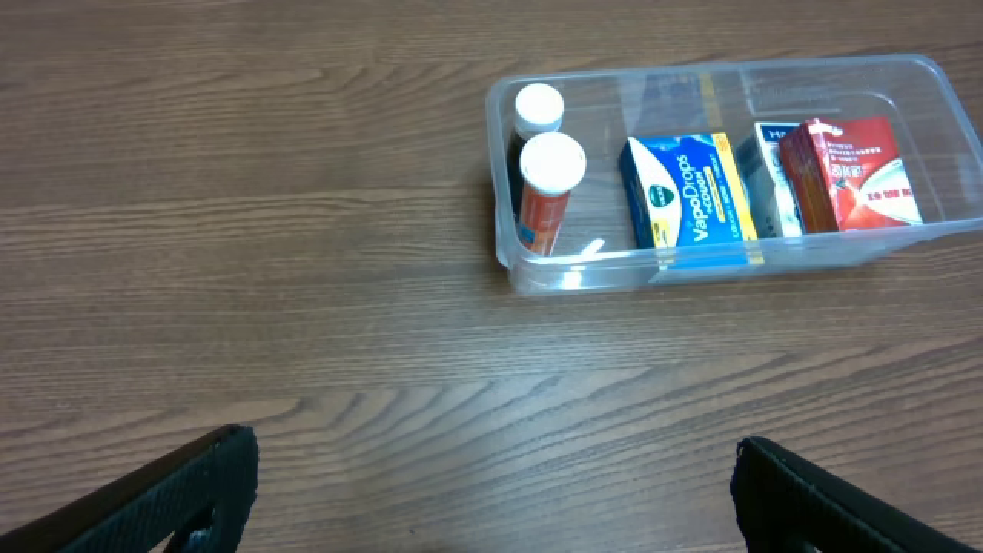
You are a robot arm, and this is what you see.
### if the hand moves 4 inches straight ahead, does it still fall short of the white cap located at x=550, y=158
Yes

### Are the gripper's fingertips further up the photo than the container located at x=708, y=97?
No

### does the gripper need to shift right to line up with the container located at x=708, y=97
Yes

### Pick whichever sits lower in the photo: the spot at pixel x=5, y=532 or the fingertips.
The spot at pixel x=5, y=532

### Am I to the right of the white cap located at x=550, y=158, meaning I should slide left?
No

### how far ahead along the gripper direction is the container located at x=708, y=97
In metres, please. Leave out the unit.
0.309

